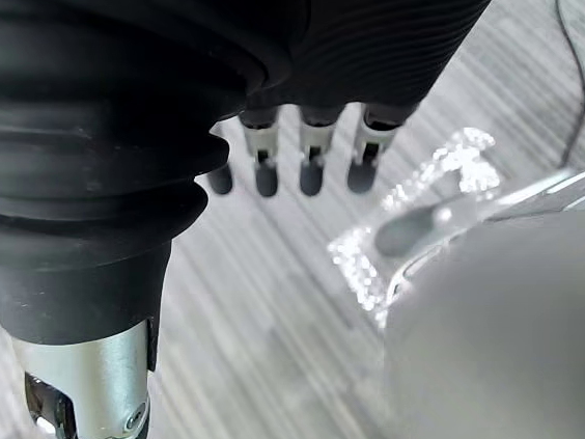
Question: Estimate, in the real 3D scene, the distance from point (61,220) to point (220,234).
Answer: 61 centimeters

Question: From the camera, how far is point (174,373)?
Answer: 67 centimeters

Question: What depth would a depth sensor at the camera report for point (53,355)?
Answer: 6 centimeters

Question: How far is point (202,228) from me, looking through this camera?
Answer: 66 centimeters

